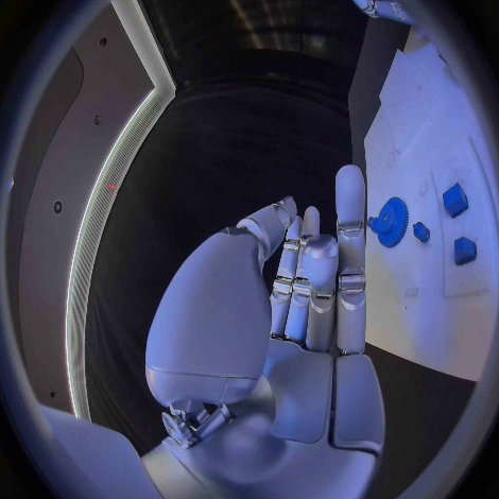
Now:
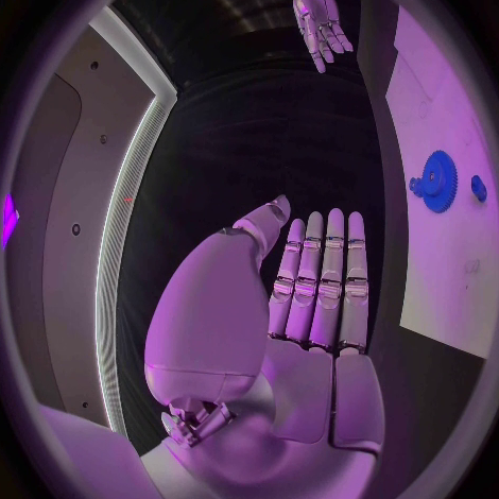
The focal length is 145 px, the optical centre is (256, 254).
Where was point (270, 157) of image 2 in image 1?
[255, 173]
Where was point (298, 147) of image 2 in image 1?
[283, 168]
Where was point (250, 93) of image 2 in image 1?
[245, 108]
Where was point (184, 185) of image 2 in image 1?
[170, 184]
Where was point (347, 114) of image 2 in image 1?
[332, 145]
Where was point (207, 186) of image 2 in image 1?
[193, 189]
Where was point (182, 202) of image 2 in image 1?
[166, 200]
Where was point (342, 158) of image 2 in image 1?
[321, 185]
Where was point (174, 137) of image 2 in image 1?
[167, 133]
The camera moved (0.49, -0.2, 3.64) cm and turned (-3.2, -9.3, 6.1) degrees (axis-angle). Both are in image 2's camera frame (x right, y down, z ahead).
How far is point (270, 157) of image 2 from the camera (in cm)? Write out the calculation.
Same point in image 1: (255, 173)
Lens distortion: too large to triangulate
Depth ≈ 56.2 cm
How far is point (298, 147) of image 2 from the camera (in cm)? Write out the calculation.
Same point in image 1: (283, 168)
Lens distortion: too large to triangulate
Depth ≈ 51.9 cm
